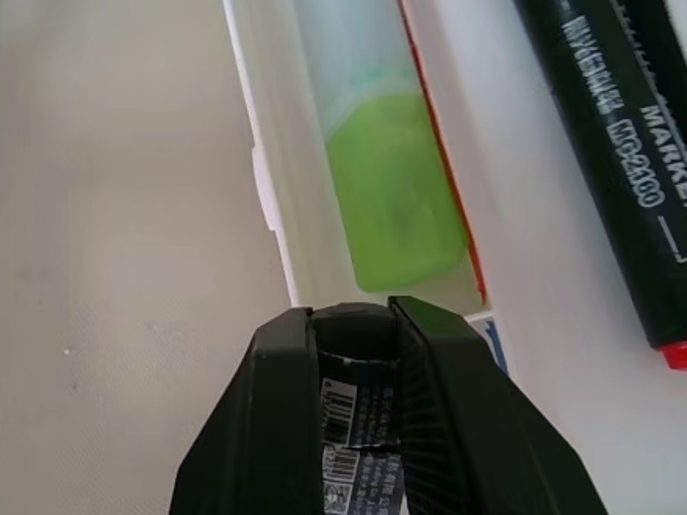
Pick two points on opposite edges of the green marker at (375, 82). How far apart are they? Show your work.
Physical size ≈ 2.5 cm
Opposite edges: (315, 97), (417, 72)
Size in the image = √((417 - 315)² + (97 - 72)²) = 105 px
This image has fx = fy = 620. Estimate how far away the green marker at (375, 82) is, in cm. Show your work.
Depth = focal length · physical size / size in the image = 620 · 2.5 / 105 = 14.8 cm
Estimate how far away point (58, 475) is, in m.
0.15
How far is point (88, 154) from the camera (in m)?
0.17
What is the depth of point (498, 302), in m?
0.14
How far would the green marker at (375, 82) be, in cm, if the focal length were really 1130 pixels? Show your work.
Depth = focal length · physical size / size in the image = 1130 · 2.5 / 105 = 26.9 cm
